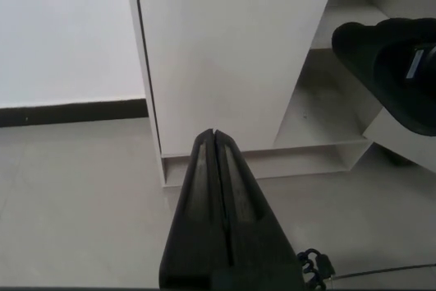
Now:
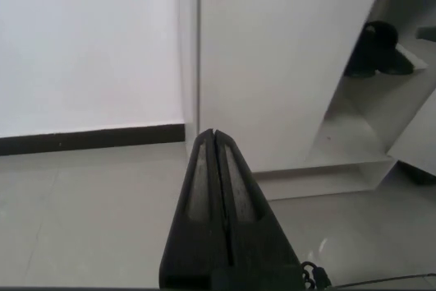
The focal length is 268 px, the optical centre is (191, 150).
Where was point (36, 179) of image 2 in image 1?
[1, 155]
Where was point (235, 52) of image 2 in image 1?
[181, 22]
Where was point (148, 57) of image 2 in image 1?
[109, 26]
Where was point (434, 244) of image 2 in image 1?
[403, 227]
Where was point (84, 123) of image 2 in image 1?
[48, 97]
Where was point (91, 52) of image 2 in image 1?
[45, 19]
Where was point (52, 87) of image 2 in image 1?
[8, 58]
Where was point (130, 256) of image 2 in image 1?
[92, 235]
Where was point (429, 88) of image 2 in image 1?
hidden
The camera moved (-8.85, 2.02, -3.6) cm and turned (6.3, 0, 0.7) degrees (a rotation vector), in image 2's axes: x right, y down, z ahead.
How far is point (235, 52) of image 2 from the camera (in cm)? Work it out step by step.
Same point in image 1: (181, 22)
Lens distortion: small
Corrected for the turn = (181, 22) rotated by (-6.3, 0, -0.7) degrees = (180, 57)
Shift in x = 180 - 235 = -55 px
Pixels from centre = 180 - 191 = -11 px
Depth = (focal length * move right - pixels from centre * move ahead) / shift = (268 * (-8.85) - (-11) * (-3.6)) / (-55) = (-2371.8 - 39.6) / (-55) = -2411.4 / (-55) = 43.8 cm
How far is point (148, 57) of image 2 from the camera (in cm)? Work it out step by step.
Same point in image 1: (109, 26)
Lens distortion: small
Corrected for the turn = (109, 26) rotated by (-6.3, 0, -0.7) degrees = (111, 61)
Shift in x = 111 - 148 = -37 px
Pixels from centre = 111 - 191 = -80 px
Depth = (focal length * move right - pixels from centre * move ahead) / shift = (268 * (-8.85) - (-80) * (-3.6)) / (-37) = (-2371.8 - 288) / (-37) = -2659.8 / (-37) = 71.9 cm
